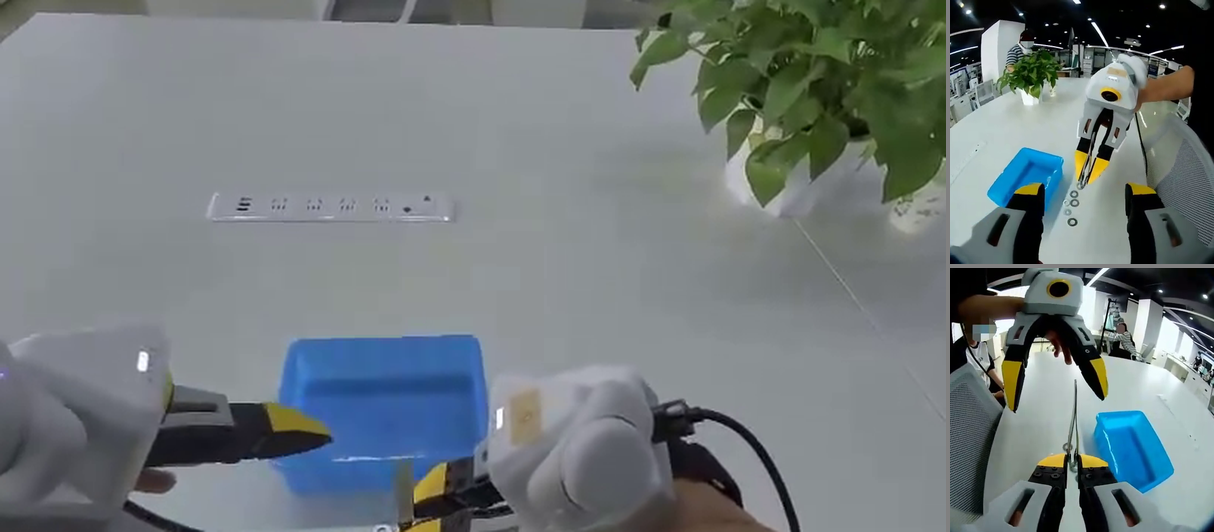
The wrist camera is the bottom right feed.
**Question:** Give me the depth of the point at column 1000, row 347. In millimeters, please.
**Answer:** 2573 mm.

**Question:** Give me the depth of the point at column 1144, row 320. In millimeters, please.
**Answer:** 2885 mm.

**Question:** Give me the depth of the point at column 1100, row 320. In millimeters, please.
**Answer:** 3237 mm.

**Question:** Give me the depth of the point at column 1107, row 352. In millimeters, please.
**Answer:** 2235 mm.

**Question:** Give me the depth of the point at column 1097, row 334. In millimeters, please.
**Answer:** 2061 mm.

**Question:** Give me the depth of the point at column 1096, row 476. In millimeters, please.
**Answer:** 67 mm.

